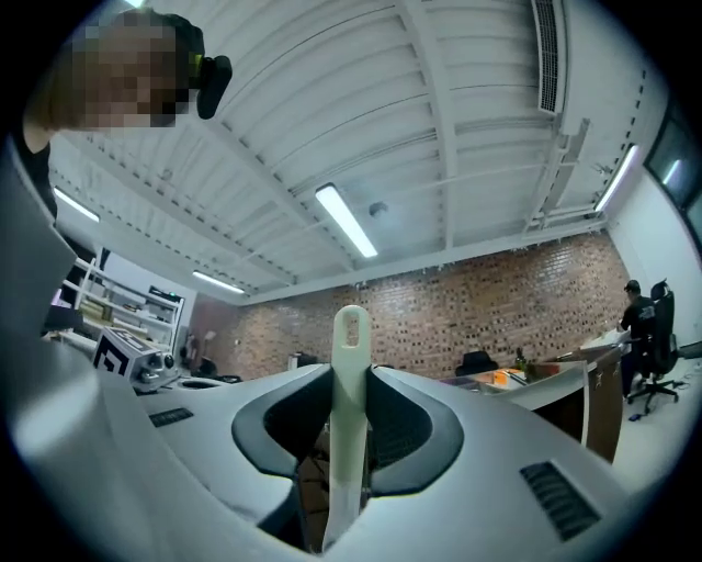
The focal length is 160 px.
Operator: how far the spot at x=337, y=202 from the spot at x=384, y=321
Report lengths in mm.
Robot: The distance of the spot at x=337, y=202 from the spot at x=384, y=321 is about 2486 mm.
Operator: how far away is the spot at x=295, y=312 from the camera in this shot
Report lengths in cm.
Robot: The camera is separated from the spot at x=295, y=312 by 488.5 cm.
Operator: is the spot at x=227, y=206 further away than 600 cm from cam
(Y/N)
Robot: N
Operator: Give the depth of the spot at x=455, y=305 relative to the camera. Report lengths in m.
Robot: The camera is separated from the spot at x=455, y=305 by 2.808 m.
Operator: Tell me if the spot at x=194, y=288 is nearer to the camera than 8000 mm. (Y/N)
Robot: Y
